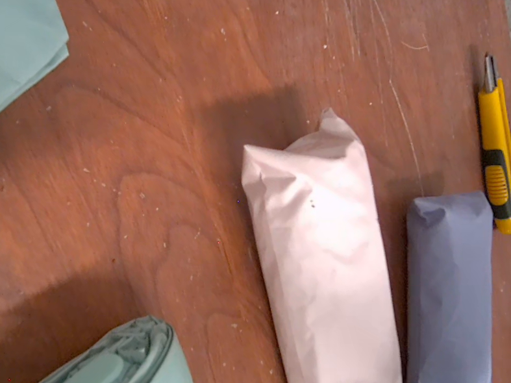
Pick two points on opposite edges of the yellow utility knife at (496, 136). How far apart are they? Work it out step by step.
Physical size ≈ 15.4 cm
Opposite edges: (487, 55), (508, 234)
Size in the image = √((508 − 487)² + (234 − 55)²) = 180 px
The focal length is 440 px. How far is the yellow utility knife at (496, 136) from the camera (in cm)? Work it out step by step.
Depth = focal length × physical size ÷ size in the image = 440 × 15.4 ÷ 180 = 37.6 cm
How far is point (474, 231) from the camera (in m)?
0.299
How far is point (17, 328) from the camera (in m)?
0.152
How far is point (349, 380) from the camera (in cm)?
21.3
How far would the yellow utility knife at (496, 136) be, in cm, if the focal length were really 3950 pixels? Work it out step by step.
Depth = focal length × physical size ÷ size in the image = 3950 × 15.4 ÷ 180 = 337.9 cm
